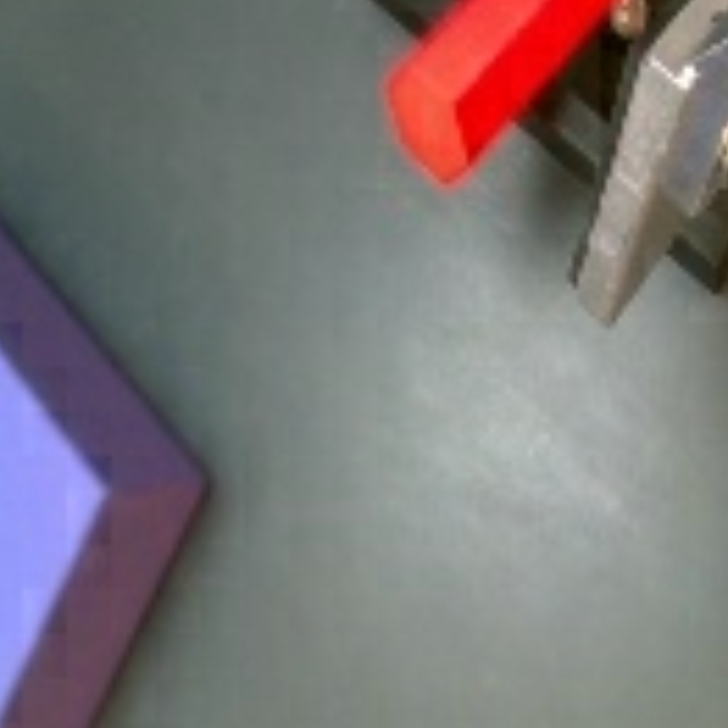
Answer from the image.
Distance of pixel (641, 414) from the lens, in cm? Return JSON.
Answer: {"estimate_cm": 22.6}
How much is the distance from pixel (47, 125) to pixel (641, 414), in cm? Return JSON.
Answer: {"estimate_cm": 21.2}
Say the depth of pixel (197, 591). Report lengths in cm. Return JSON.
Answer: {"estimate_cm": 27.2}
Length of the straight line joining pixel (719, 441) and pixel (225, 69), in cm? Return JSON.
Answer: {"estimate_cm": 16.8}
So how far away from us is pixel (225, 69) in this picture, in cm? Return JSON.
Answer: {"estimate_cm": 27.6}
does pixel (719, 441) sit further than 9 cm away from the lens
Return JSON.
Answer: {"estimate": true}
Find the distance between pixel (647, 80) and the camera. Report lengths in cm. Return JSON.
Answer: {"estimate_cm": 10.7}
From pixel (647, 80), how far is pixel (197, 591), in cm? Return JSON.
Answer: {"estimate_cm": 20.2}
